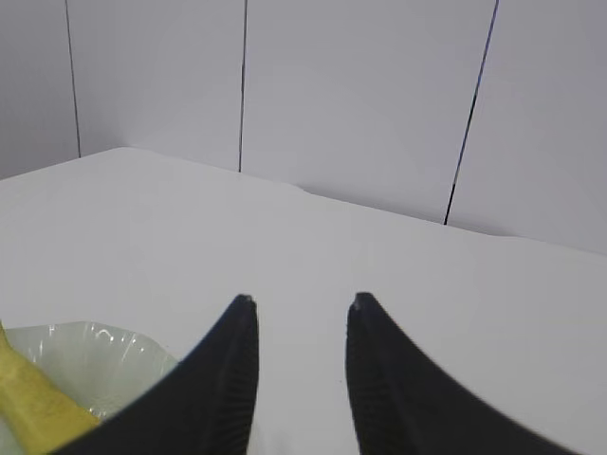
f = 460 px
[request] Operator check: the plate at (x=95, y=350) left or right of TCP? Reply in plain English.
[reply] The plate at (x=95, y=350) is positioned to the gripper's left.
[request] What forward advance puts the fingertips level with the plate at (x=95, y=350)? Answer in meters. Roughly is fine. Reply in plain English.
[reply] Along the gripper's pointing direction, the plate at (x=95, y=350) lies ahead of the fingertips by 0.19 meters.
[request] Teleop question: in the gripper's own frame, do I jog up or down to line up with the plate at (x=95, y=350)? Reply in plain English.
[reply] In the tool frame, pointing straight at the plate at (x=95, y=350) requires the gripper to move down.
